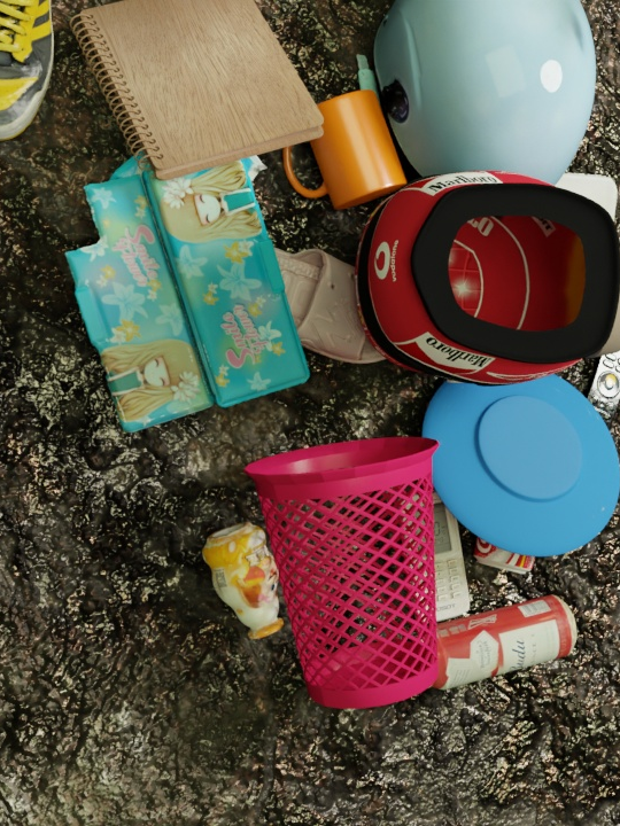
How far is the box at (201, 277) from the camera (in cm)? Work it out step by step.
Edges: (140, 156), (212, 406)
True span ≈ 23.8 cm
Span in the image = √((212 − 140)² + (406 − 156)²) = 260 px
Focal length ≈ 1050 px
Depth = focal length × true span / span in the image = 1050 × 23.8 / 260 = 96.1 cm
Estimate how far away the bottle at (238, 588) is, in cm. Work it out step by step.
Edges: (228, 527), (265, 637)
True span ≈ 11.2 cm
Span in the image = √((265 − 228)² + (637 − 527)²) = 116 px
Depth = focal length × true span / span in the image = 1050 × 11.2 / 116 = 101.4 cm
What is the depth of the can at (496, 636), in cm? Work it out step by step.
Edges: (438, 657), (575, 620)
True span ≈ 14.9 cm
Span in the image = √((575 − 438)² + (657 − 620)²) = 142 px
Depth = focal length × true span / span in the image = 1050 × 14.9 / 142 = 110.2 cm
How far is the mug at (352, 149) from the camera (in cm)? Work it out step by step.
Edges: (285, 173), (390, 135)
True span ≈ 11.2 cm
Span in the image = √((390 − 285)² + (173 − 135)²) = 112 px
Depth = focal length × true span / span in the image = 1050 × 11.2 / 112 = 105.0 cm
